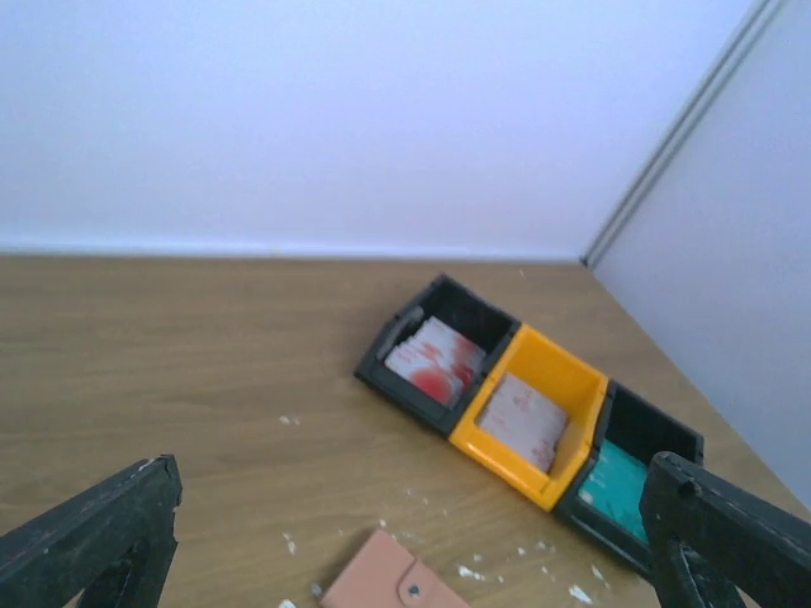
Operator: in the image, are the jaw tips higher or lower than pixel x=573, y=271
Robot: lower
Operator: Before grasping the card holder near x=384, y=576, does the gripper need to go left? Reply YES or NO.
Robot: YES
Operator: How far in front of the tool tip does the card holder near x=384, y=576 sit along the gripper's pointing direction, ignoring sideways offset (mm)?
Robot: 195 millimeters
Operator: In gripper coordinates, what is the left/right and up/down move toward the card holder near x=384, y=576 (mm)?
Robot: left: 16 millimeters, down: 294 millimeters
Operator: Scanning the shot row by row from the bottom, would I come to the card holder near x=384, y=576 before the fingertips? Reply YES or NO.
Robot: YES
